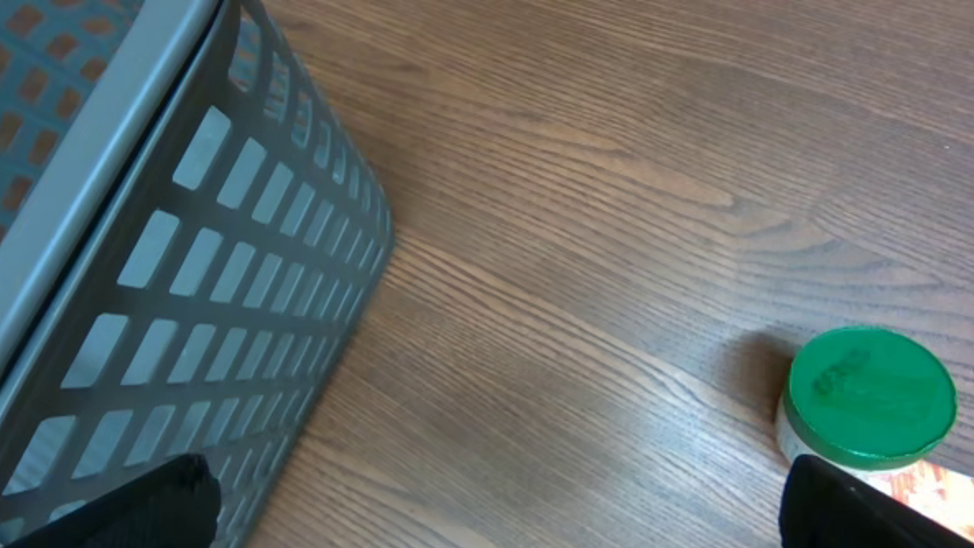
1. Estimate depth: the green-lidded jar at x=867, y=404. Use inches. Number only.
9.8
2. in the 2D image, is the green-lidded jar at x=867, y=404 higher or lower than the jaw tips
higher
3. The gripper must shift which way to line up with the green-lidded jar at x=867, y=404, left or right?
right
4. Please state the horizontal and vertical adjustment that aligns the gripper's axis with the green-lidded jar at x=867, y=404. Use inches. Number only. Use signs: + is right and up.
7.2, -3.2
